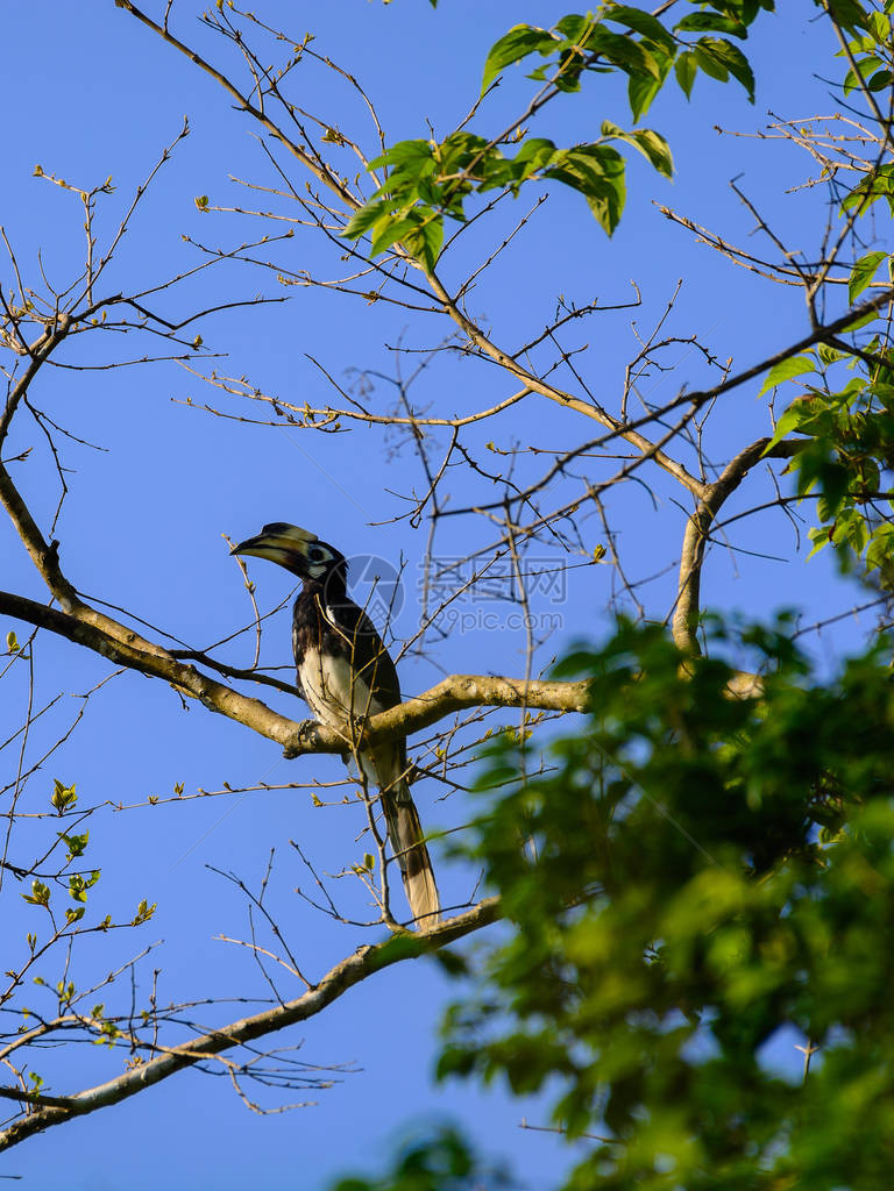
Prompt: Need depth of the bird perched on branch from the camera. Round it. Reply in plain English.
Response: The estimated depth of the bird perched on branch from the camera is 7ft.

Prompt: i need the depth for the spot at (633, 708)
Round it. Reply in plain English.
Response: The camera sees the spot at (633, 708) at a depth of 4ft.

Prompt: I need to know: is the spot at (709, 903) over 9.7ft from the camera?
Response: nope

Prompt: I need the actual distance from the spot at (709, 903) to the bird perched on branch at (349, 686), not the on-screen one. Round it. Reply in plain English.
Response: The Euclidean distance from the spot at (709, 903) to the bird perched on branch at (349, 686) measures 4ft.

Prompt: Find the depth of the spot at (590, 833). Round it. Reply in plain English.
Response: The distance from the camera to the spot at (590, 833) comes out to 4ft.

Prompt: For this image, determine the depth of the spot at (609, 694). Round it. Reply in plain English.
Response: Seen from the camera, the spot at (609, 694) lies at a depth of 4ft.

